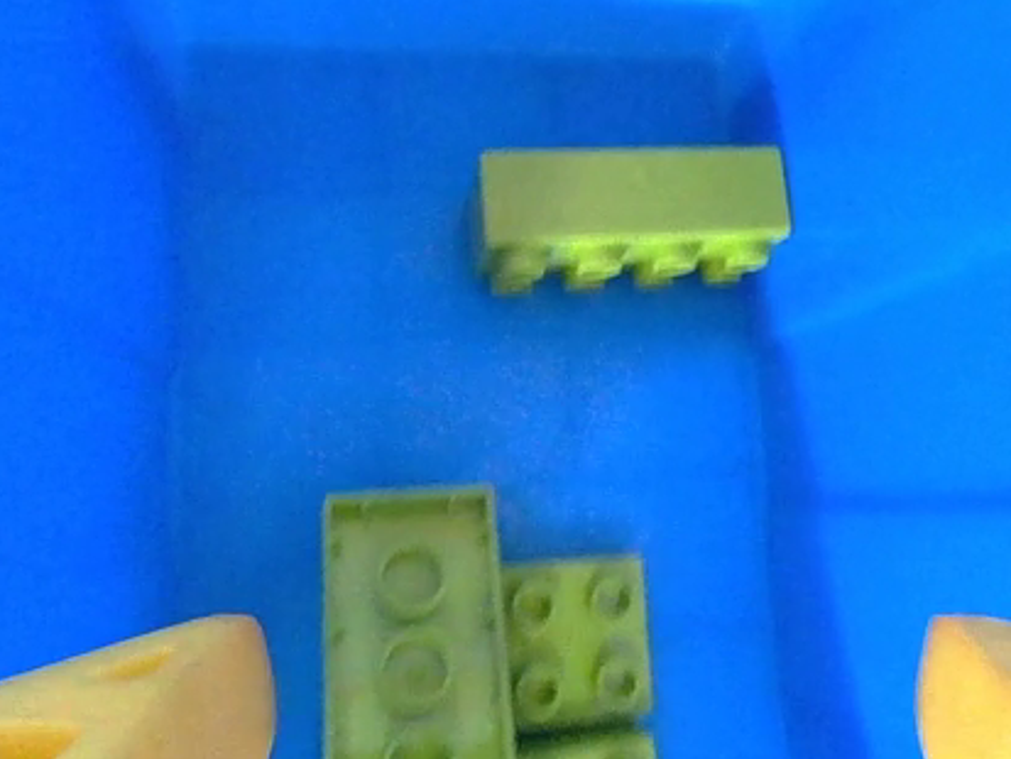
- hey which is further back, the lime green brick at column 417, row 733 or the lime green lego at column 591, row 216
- The lime green lego, I'd say.
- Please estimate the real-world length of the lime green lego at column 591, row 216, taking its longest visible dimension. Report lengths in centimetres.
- Approximately 6.4 cm.
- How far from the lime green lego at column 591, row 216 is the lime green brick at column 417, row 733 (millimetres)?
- They're about 100 mm apart.
